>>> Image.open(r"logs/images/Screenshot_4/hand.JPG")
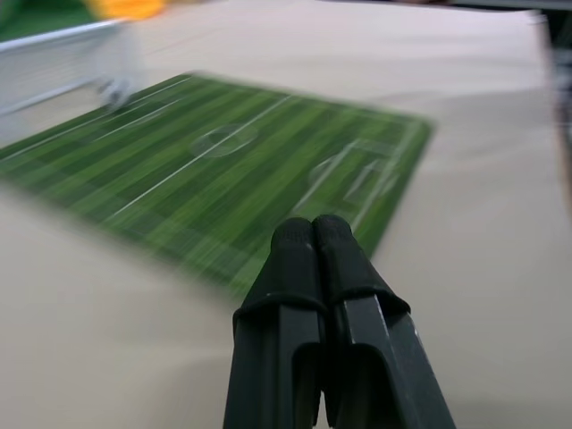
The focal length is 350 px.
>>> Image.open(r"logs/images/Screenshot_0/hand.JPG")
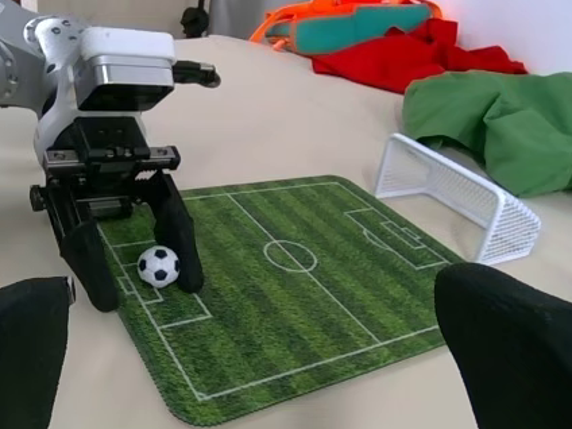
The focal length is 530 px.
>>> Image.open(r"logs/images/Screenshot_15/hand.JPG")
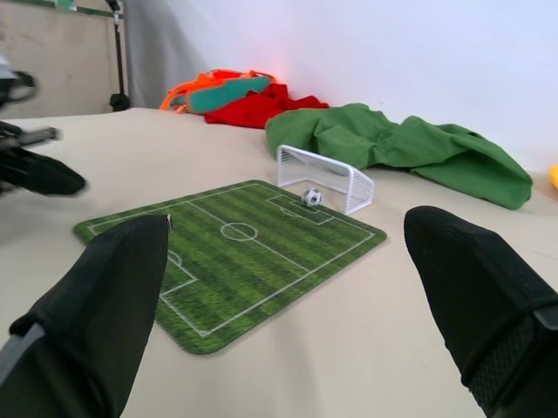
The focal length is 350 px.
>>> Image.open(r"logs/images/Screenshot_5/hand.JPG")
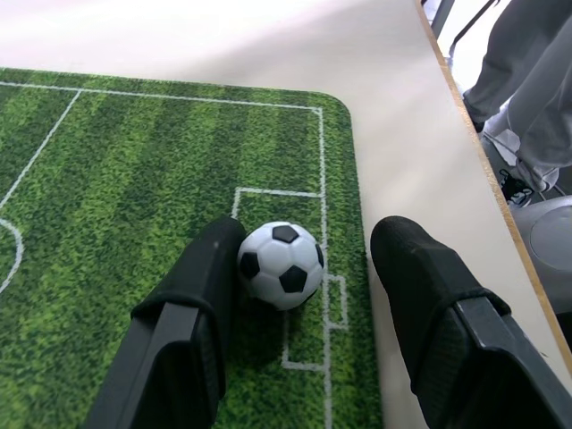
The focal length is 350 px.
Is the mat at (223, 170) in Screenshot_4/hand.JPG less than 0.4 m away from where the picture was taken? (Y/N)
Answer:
Y.
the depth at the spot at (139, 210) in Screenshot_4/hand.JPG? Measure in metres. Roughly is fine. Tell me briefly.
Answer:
Close to 0.18 m.
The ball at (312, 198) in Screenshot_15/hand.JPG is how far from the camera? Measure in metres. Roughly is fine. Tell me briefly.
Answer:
Depth: 0.40 m.
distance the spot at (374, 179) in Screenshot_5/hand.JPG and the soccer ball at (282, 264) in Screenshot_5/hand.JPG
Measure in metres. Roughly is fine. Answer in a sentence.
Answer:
My estimate is 0.07 m.
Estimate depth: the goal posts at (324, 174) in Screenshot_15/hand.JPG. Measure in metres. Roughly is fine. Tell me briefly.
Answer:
Maybe 0.45 m.
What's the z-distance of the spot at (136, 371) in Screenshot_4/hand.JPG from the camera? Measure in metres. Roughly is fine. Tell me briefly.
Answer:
0.12 m or so.
